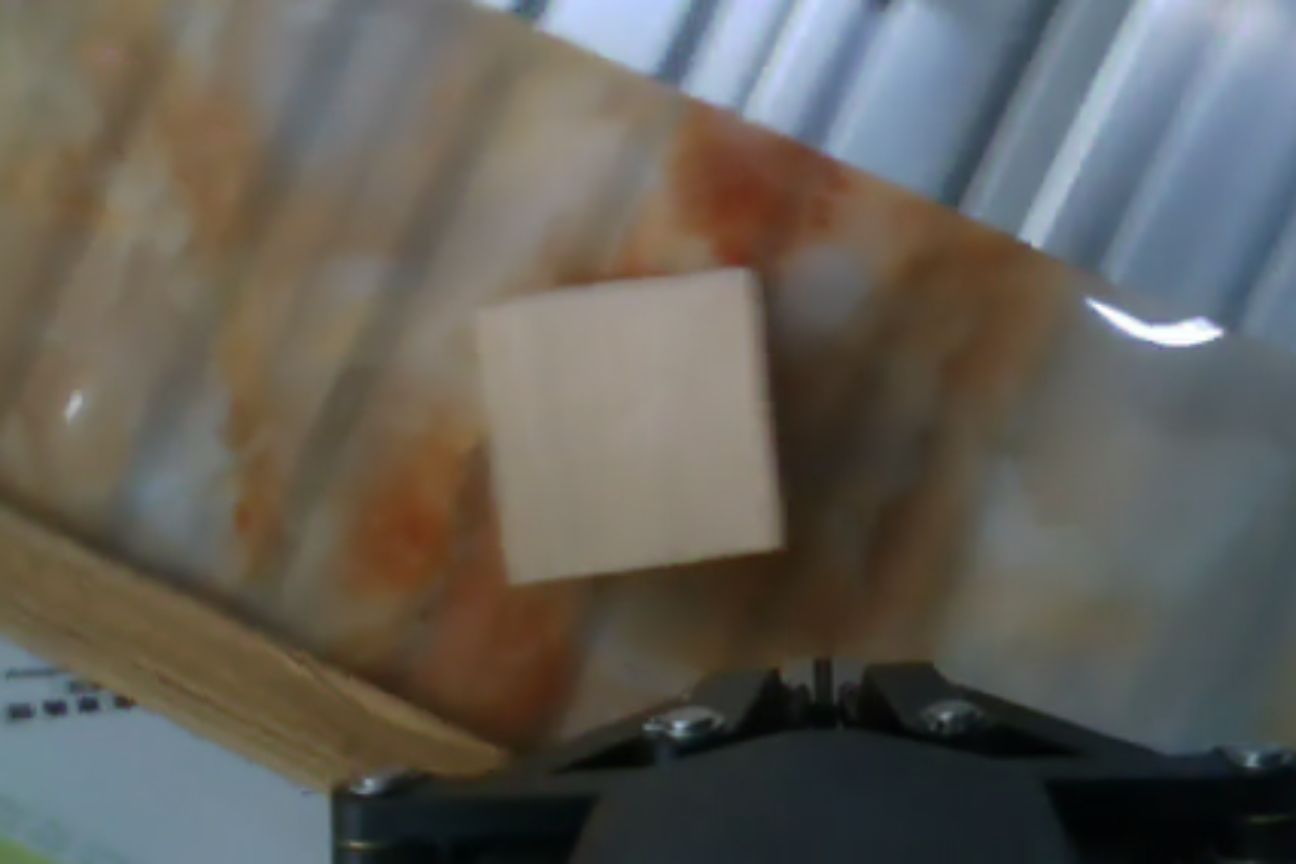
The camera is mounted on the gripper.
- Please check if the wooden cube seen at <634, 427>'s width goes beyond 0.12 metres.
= No
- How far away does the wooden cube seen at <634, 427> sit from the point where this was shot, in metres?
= 0.293
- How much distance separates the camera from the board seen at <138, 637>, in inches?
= 13.5
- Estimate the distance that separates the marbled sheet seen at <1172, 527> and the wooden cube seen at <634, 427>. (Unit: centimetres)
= 15.0
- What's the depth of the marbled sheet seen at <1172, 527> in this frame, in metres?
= 0.359
